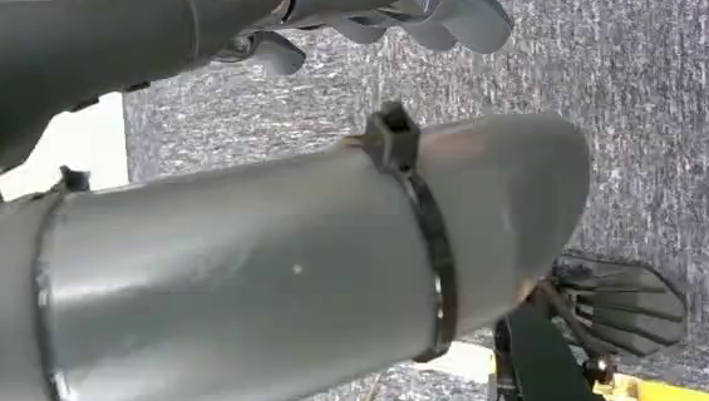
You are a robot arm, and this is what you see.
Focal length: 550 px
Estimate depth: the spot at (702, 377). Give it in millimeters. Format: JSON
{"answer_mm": 531}
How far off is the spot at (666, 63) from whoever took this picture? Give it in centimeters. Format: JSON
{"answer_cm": 52}
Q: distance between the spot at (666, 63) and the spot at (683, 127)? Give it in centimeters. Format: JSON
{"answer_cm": 6}
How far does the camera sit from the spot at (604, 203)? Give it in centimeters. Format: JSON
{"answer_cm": 57}
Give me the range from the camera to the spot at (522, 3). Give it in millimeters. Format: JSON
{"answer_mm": 596}
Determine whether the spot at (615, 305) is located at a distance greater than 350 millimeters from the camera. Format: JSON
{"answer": true}
